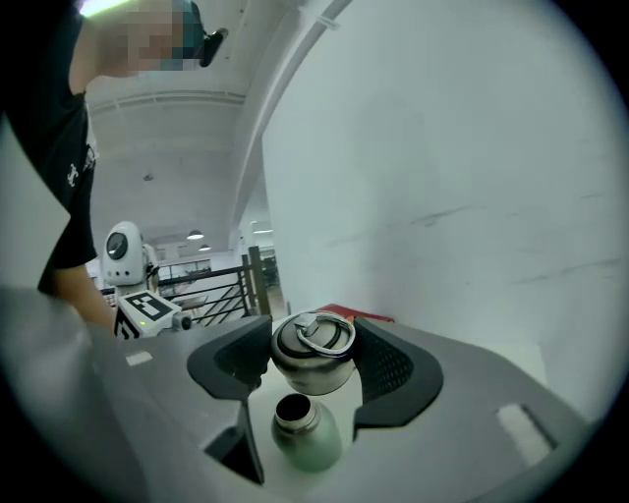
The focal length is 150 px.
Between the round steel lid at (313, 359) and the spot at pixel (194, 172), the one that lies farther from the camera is the spot at pixel (194, 172).
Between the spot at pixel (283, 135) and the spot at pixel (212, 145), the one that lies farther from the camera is the spot at pixel (212, 145).
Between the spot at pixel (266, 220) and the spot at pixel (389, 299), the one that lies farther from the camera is the spot at pixel (266, 220).
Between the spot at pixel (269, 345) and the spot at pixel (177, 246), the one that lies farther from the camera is the spot at pixel (177, 246).
